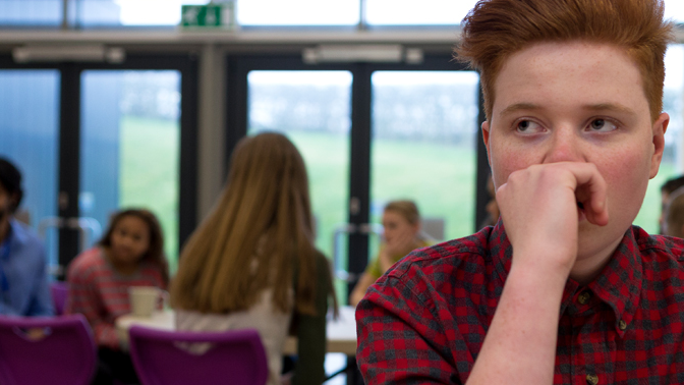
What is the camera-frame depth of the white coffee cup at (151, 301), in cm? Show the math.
Opposite edges: (128, 293), (168, 293)
True span across the line of sight ≈ 16.4 cm
Apparent span = 168 - 128 = 40 px
Focal length ≈ 860 px
Distance from the camera = focal length × true span / apparent span = 860 × 16.4 / 40 = 352.6 cm
